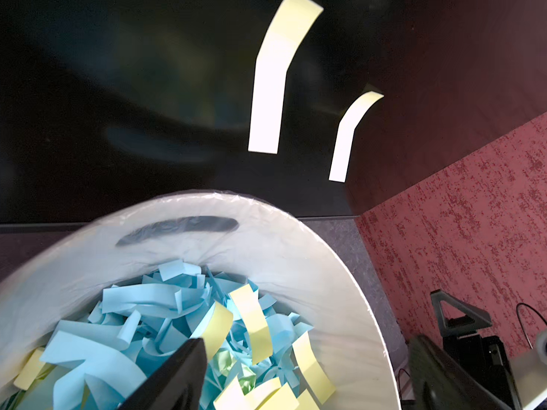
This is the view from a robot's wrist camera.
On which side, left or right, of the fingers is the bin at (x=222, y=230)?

Left.

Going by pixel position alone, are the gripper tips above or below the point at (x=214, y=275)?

Below.

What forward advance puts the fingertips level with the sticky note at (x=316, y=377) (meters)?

Approximately 0.091 meters.

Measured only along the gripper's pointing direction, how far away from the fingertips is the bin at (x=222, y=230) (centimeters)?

Approximately 12.5 centimeters.

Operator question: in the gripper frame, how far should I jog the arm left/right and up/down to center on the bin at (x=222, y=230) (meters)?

0.075 meters left, 0.029 meters down.

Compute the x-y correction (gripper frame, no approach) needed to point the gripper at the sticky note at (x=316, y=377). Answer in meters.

0.008 meters right, 0.172 meters down.

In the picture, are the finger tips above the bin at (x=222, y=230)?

No.

